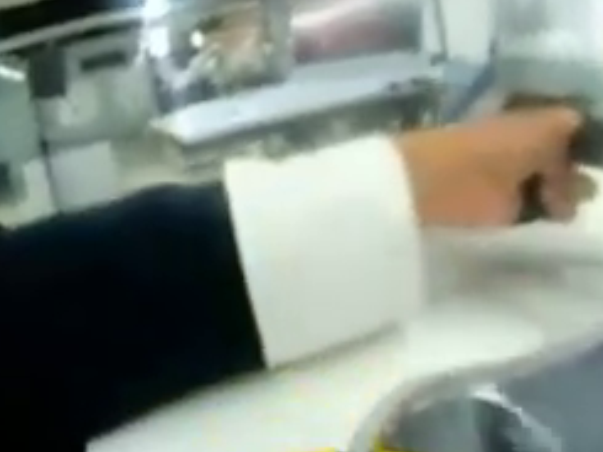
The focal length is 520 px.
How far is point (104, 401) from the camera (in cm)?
21.8
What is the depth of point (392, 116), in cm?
48.3
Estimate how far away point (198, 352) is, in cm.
23.2
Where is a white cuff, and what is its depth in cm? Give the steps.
Position in the image: (306, 251)
Edge pixels: (242, 266), (418, 231)
Size in the image = √((418 - 242)² + (266 - 231)²) = 179 px
Physical size ≈ 8.4 cm
Depth = focal length · physical size / size in the image = 520 · 8.4 / 179 = 24.4 cm
